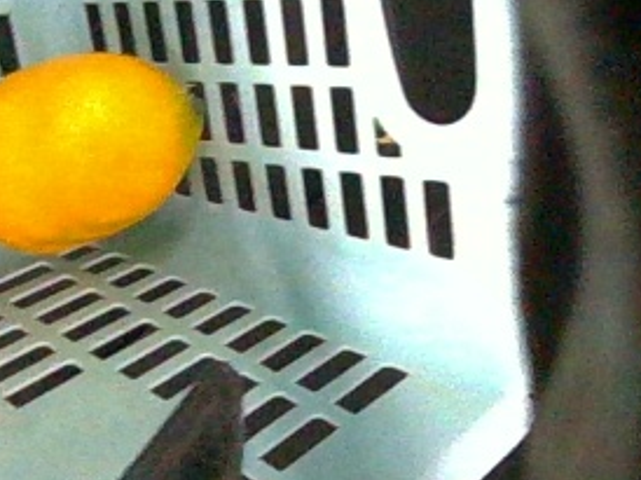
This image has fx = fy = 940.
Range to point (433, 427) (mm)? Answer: Around 263mm.
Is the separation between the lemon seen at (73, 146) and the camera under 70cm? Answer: yes
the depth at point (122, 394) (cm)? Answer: Roughly 27.8cm from the viewpoint.
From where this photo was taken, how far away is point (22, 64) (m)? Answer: I'd say 0.333m.
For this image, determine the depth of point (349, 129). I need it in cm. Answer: Approximately 28.8cm.
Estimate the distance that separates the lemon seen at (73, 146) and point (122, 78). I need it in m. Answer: Best guess: 0.027m.
